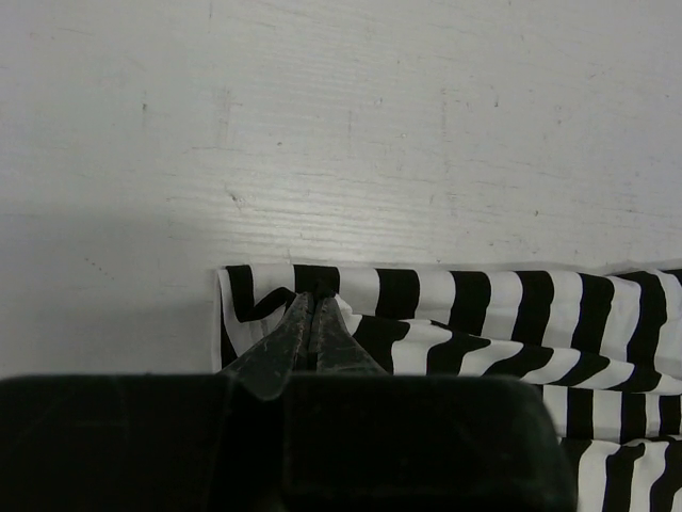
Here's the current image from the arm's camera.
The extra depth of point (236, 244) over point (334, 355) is 87 mm.
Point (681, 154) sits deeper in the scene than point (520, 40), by 42 mm.
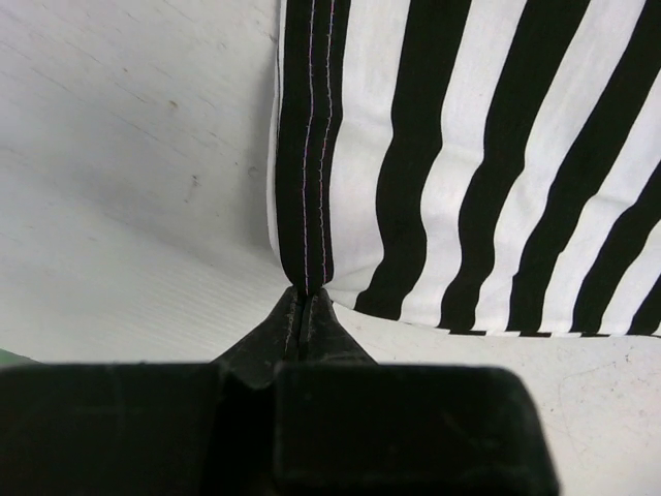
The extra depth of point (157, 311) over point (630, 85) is 32 mm.
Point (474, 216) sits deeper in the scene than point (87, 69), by 36 mm.
